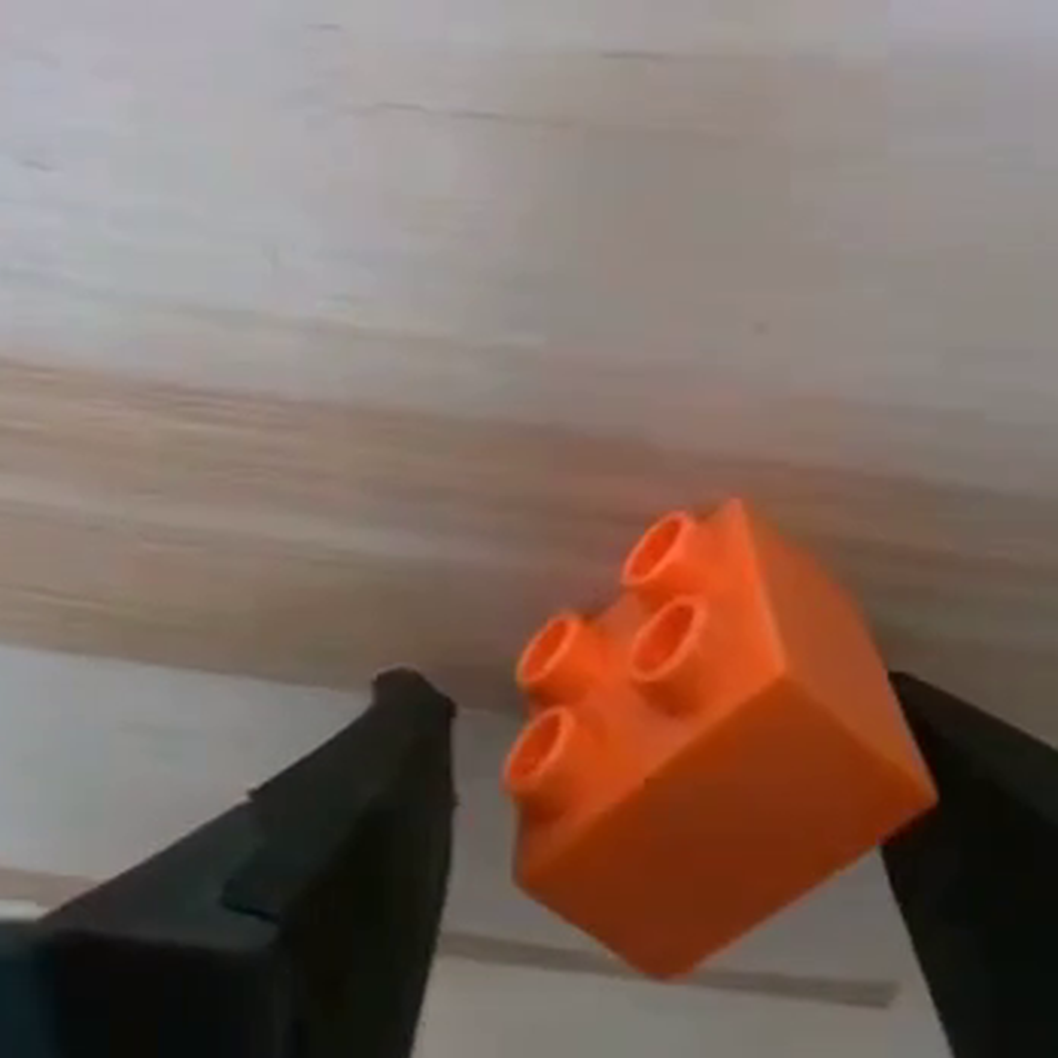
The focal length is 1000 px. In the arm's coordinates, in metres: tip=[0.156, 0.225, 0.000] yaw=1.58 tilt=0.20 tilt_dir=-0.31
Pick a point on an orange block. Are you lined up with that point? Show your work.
Orange block: at (712, 761)
Where the gripper would land: (662, 726)
Offset right in the picture ≈ 0.002 m
Offset up in the picture ≈ 0.022 m, ignoring height (the point only appears below the landing spot because of the viewpoint)
Picture right, in the arm's axes = (cos(yaw), sin(yaw)) = (cos(1.58), sin(1.58)) = (-0.009, 1.000)
Picture up, in the arm's axes = (-sin(yaw), cos(yaw)) = (-1.000, -0.009)
Move = offset right × picture right + offset up × picture up = 0.002 × (-0.009, 1.000) + 0.022 × (-1.000, -0.009) = (-0.022, 0.002) m
Target = tip + move = (0.156, 0.225) + (-0.022, 0.002) = (0.134, 0.227) m
Length of the move = √((-0.022)² + 0.002²) = 0.022 m
Lined up (within 0.02 m)? 0.022 ≥ 0.02, so no
